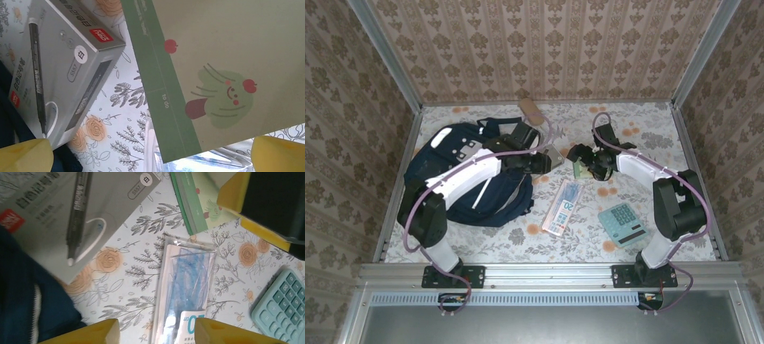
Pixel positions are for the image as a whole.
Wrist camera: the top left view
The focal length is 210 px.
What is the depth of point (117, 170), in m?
0.218
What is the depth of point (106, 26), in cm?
18.3
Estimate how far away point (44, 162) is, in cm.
8.8
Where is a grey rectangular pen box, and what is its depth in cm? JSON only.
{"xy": [68, 67], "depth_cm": 17.1}
